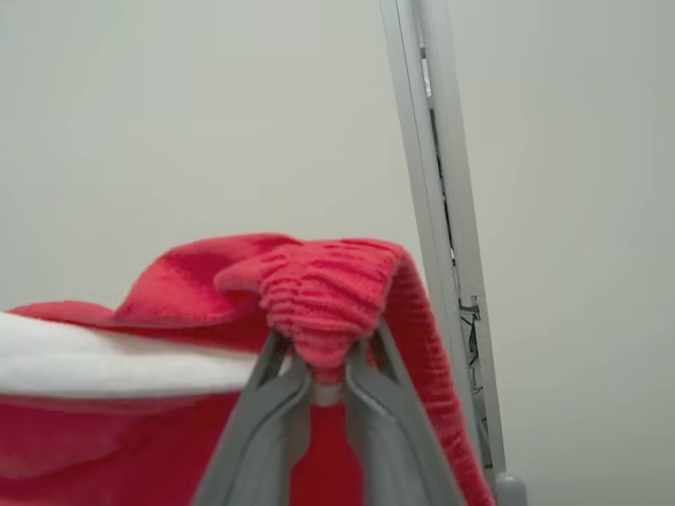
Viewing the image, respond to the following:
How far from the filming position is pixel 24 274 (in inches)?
35.53

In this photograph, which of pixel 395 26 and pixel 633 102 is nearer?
pixel 633 102

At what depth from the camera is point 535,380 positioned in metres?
0.640

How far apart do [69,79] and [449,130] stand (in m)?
0.594

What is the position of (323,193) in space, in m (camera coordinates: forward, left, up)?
(0.678, 0.020, 0.081)

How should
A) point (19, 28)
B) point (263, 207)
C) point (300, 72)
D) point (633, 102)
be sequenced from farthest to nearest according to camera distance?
1. point (19, 28)
2. point (263, 207)
3. point (300, 72)
4. point (633, 102)

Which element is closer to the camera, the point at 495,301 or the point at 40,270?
the point at 495,301

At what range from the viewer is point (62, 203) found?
0.834m

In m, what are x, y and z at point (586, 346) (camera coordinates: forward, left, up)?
(0.611, -0.302, -0.114)

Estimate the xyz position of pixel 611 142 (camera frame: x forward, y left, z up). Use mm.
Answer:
(564, -305, 124)

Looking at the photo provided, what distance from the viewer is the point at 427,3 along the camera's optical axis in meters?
0.581

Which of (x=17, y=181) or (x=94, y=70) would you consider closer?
(x=94, y=70)

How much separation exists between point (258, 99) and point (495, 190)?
33.4cm

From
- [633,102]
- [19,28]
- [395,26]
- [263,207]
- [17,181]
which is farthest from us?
[17,181]

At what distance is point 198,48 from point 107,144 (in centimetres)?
22.1

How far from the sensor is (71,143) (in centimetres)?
80.1

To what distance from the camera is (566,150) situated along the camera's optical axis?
1.911 feet

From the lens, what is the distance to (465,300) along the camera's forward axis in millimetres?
659

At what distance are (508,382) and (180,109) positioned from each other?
0.592 metres

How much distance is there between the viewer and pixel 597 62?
553 mm

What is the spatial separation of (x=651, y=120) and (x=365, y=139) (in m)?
0.319

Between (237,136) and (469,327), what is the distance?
1.353 ft

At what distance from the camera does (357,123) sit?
64.3cm
